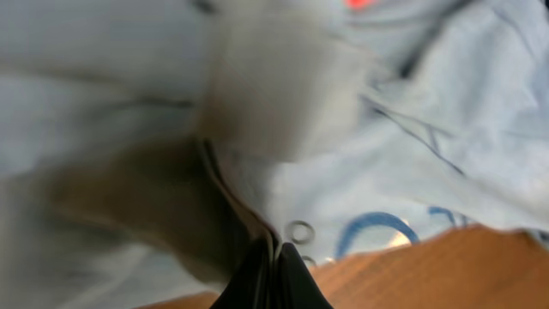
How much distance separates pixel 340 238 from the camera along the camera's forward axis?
0.524ft

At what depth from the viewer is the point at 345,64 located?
0.130 m

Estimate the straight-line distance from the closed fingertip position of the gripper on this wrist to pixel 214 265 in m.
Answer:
0.057

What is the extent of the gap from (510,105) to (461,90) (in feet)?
0.121

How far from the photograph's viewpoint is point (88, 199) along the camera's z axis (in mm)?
129

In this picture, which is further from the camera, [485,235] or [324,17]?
[485,235]

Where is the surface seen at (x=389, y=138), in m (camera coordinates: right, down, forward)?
(0.063, -0.009, 0.153)

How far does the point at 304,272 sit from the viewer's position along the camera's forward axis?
0.071 metres

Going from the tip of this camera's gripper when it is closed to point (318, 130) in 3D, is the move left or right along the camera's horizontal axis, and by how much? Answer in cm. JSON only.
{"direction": "right", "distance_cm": 2.3}

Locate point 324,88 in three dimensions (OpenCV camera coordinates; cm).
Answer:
(2.3, -3.2, 13.2)

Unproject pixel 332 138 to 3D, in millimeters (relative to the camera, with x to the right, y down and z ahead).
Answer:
(30, -9, 145)

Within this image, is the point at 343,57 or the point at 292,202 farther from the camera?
the point at 292,202

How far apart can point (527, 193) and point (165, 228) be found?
222 millimetres

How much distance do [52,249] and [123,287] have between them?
0.121 ft

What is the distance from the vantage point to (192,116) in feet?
0.434

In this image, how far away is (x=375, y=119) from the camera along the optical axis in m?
0.146

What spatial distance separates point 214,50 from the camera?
0.420ft

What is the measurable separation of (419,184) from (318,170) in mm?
62

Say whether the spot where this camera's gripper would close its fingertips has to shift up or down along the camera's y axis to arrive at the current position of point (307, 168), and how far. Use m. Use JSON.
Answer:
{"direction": "up", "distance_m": 0.027}

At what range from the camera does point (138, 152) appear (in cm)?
13.1

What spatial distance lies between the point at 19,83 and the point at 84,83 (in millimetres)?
24

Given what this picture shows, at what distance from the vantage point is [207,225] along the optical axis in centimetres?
13.7

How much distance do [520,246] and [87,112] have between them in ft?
0.973

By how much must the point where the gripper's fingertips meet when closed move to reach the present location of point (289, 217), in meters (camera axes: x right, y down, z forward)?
(0.009, 0.000, 0.057)
